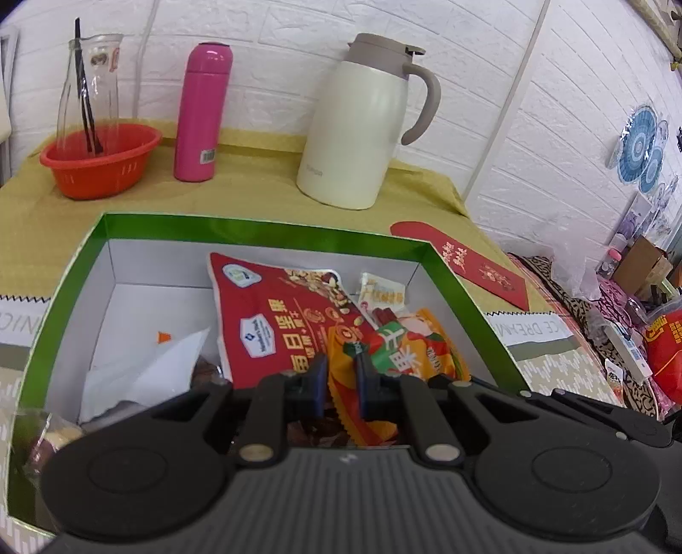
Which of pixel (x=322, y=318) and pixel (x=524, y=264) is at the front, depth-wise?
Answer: pixel (x=322, y=318)
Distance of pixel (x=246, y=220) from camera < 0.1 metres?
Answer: nope
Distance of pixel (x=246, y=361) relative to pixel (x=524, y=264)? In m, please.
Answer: 0.782 metres
